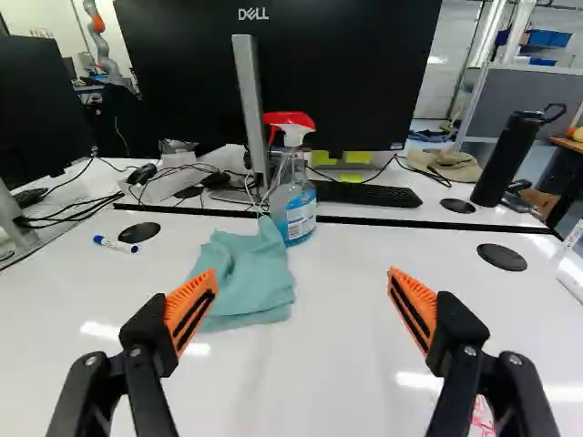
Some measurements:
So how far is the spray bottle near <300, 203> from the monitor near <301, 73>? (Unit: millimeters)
322
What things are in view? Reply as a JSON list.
["monitors", "spray bottle", "cloth", "marker", "keyboard", "black bottle", "cables", "desk", "gripper fingers"]
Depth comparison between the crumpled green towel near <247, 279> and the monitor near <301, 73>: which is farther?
monitor
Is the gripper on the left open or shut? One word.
Open
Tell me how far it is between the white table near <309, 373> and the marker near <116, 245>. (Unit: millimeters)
484
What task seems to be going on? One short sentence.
The robot seems to be about to wipe down the desk.
